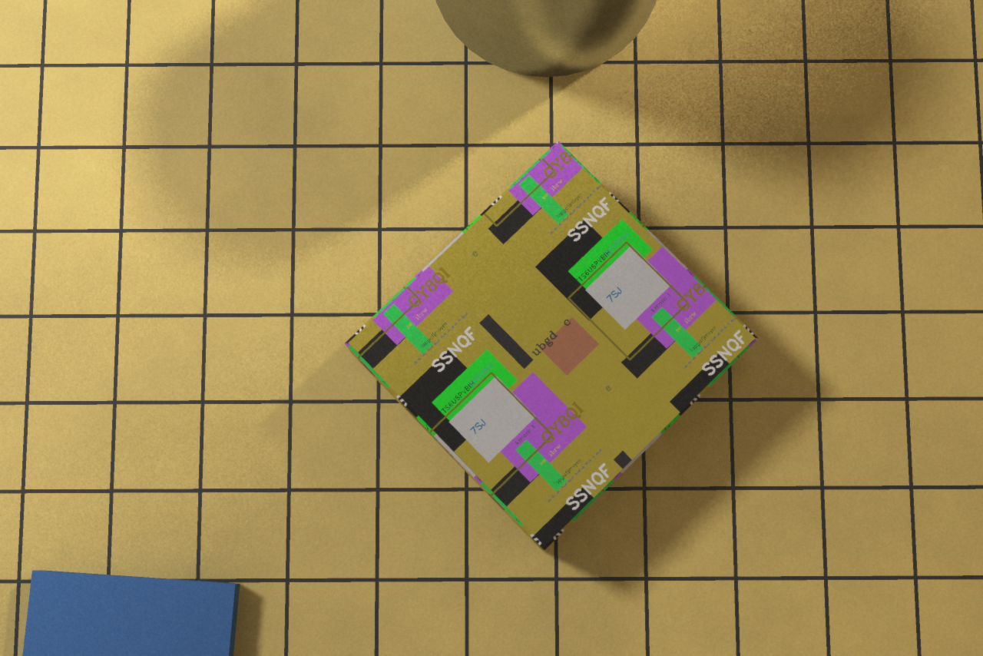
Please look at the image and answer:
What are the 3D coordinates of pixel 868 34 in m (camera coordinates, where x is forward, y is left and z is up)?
(0.456, -0.118, 0.092)

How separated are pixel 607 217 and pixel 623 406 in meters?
0.055

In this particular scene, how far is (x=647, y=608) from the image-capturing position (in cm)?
42.9

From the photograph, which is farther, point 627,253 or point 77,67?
point 77,67

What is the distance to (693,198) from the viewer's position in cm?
44.8

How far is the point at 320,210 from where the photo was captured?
1.470 ft

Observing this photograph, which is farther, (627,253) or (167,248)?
(167,248)

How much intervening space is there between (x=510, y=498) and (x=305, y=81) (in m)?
0.147

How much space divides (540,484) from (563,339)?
0.041m

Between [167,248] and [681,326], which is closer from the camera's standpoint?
[681,326]

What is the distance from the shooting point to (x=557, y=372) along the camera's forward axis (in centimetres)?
41.3

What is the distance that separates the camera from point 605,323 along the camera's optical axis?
1.361 feet

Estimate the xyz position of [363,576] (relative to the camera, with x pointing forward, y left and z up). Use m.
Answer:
(0.431, 0.038, -0.073)

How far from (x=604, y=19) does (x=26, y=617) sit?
9.53 inches

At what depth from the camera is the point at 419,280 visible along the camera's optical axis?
0.417 metres

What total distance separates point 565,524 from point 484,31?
0.479 ft

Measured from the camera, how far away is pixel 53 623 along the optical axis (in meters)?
0.421

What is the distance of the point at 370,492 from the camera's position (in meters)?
0.435

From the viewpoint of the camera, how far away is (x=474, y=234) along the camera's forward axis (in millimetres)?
419

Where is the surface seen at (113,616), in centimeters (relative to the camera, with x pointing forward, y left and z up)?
(42.1, 10.9, -8.3)

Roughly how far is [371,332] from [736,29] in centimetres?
15.1
